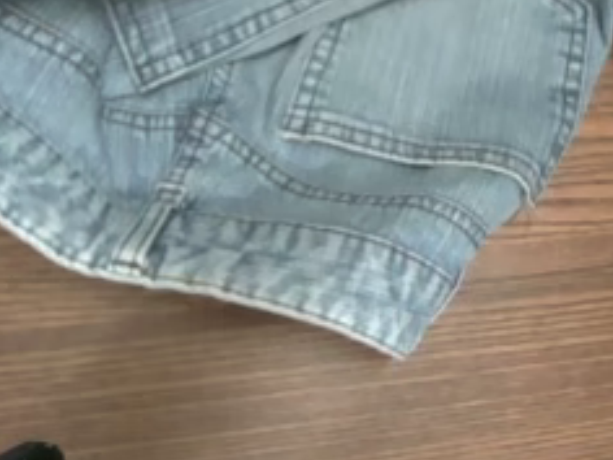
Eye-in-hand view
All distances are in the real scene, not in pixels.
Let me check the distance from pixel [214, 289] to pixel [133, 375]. approx. 5.6 cm
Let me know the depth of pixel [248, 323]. approx. 38.1 cm
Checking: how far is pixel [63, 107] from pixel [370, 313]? approx. 14.7 cm
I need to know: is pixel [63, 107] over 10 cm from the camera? yes
